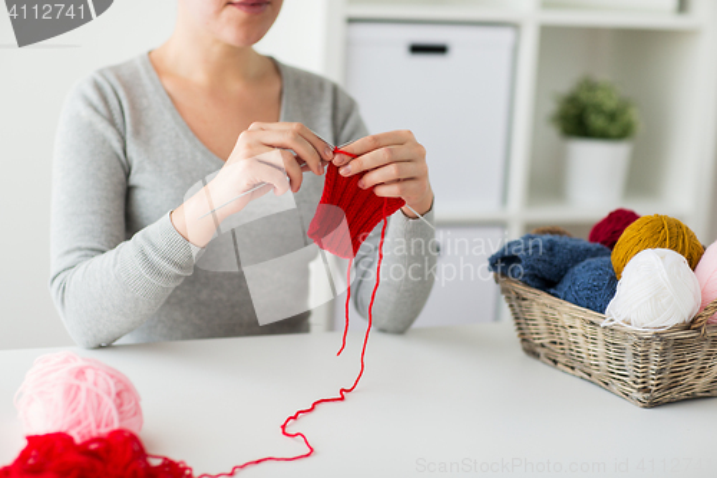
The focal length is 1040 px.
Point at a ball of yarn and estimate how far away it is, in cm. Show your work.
Position in the image: (76, 398)
Edges: (17, 391), (141, 409)
Apparent span = √((141 − 17)² + (409 − 391)²) = 125 px
Actual span ≈ 11.1 cm
Depth = focal length × actual span ÷ apparent span = 1040 × 11.1 ÷ 125 = 92.4 cm
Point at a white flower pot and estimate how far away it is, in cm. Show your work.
Position in the image: (597, 171)
Edges: (585, 204), (607, 139)
Apparent span = √((607 − 585)² + (204 − 139)²) = 69 px
Actual span ≈ 13.0 cm
Depth = focal length × actual span ÷ apparent span = 1040 × 13.0 ÷ 69 = 195.9 cm
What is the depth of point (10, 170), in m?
1.666
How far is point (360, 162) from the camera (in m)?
1.091
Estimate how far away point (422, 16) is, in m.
1.757
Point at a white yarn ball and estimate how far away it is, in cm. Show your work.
Position in the image: (656, 292)
Edges: (602, 323), (693, 273)
Apparent span = √((693 − 602)² + (323 − 273)²) = 104 px
Actual span ≈ 10.3 cm
Depth = focal length × actual span ÷ apparent span = 1040 × 10.3 ÷ 104 = 103.0 cm
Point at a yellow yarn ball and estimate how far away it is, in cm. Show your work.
Position in the image: (656, 240)
Edges: (615, 244), (696, 236)
Apparent span = √((696 − 615)² + (244 − 236)²) = 81 px
Actual span ≈ 8.6 cm
Depth = focal length × actual span ÷ apparent span = 1040 × 8.6 ÷ 81 = 110.4 cm
